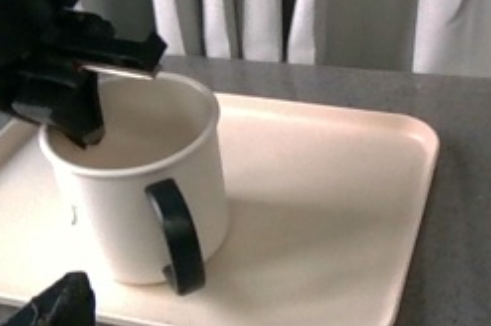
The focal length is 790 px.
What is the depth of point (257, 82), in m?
0.642
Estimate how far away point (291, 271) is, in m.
0.451
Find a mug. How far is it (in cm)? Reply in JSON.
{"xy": [144, 191], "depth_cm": 38.4}
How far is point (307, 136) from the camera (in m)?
0.572
